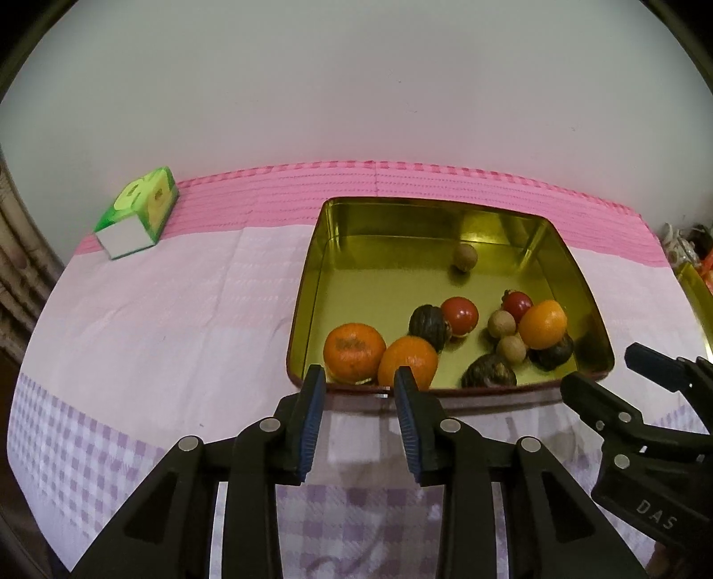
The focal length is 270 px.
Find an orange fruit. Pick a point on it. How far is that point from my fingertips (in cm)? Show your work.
Where the fingertips would meet: pixel (356, 371), depth ≈ 13.1 cm
Orange fruit: pixel (409, 350), depth ≈ 14.9 cm
Forward = object depth - fingertip depth = 14.9 - 13.1 = 1.8 cm
Right of the fingertips ≈ 3.0 cm
Down from the fingertips ≈ -0.7 cm
Distance = sqrt(forward^2 + right^2 + down^2) = sqrt(1.8^2 + 3.0^2 + (-0.7)^2) = 3.6 cm
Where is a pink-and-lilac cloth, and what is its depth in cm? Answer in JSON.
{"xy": [154, 346], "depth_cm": 20.4}
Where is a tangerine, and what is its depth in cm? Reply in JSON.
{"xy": [543, 324], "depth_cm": 16.4}
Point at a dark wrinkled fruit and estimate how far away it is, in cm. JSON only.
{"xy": [427, 322], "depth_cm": 17.3}
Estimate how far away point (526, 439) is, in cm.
6.4
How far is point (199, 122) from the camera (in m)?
0.31
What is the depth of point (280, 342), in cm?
20.8
